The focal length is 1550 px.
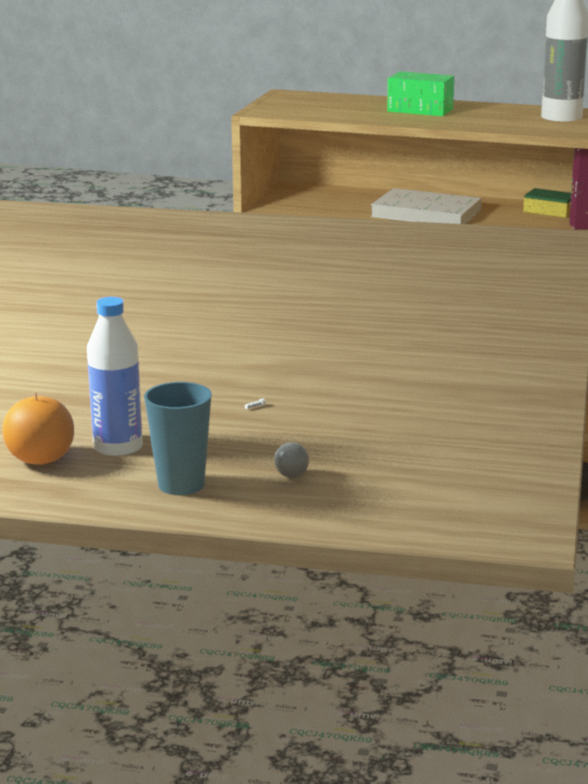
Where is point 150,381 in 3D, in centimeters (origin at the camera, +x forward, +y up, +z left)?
(200.7, 1.3, 18.6)

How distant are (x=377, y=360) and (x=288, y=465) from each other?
1.262 feet

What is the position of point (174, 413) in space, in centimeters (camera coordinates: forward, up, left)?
(165.9, -2.3, 12.8)

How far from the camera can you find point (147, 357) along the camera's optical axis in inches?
82.00

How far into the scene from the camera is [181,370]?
204.2 cm

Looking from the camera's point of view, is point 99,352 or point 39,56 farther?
point 39,56

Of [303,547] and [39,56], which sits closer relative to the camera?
[303,547]

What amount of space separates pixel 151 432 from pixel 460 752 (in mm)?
953

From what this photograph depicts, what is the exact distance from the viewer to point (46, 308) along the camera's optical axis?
2.264 m

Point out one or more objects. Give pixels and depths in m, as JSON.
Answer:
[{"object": "cup", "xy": [179, 435], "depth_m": 1.672}, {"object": "ball", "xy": [292, 460], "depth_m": 1.724}]

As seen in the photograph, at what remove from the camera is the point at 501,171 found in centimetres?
306.5

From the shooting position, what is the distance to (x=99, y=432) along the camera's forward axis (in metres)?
1.800

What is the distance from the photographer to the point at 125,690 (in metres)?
2.540

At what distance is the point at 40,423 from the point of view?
1.741 meters

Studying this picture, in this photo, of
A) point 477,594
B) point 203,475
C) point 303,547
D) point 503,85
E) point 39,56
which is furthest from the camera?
point 39,56

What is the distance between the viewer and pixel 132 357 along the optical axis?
177.0 cm

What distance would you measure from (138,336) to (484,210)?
1.072 metres

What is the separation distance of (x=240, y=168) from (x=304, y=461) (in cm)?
134.0
